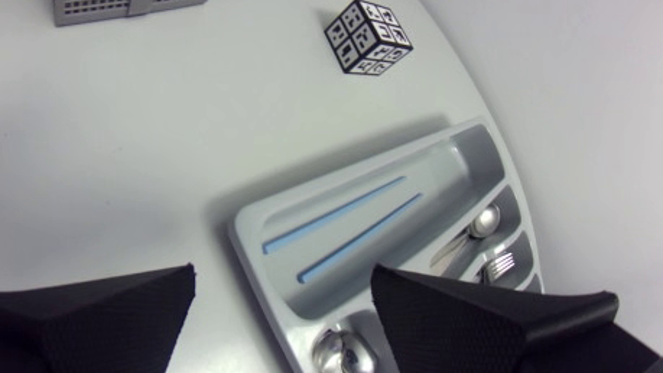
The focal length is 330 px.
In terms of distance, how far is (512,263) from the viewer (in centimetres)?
40.0

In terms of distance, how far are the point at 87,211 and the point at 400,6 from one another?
55.1 cm

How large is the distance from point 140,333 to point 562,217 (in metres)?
0.73

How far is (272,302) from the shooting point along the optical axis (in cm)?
18.0

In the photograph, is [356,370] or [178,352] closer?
[178,352]

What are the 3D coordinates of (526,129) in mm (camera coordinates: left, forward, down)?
(-390, 562, -111)

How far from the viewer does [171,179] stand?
0.20 metres

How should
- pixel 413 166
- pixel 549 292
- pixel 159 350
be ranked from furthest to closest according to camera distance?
pixel 549 292 → pixel 413 166 → pixel 159 350

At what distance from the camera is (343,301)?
8.27 inches

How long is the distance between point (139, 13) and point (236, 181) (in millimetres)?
163

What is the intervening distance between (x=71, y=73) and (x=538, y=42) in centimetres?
67.2

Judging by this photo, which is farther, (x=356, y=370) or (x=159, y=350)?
(x=356, y=370)

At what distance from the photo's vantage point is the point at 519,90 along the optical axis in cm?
54.2

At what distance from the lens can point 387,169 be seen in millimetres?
323

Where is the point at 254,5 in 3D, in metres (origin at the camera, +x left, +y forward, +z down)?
(0.074, 0.296, -0.188)

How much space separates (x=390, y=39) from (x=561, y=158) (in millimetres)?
458

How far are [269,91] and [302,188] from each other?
10.7cm

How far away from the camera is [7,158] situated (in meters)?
0.13

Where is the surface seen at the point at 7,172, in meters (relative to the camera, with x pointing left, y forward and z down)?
(0.196, 0.127, -0.009)

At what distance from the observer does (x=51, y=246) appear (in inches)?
5.39

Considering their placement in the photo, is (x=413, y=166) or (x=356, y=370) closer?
(x=356, y=370)

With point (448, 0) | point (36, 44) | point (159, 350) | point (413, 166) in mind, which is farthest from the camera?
point (448, 0)

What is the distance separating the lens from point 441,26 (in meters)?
0.60
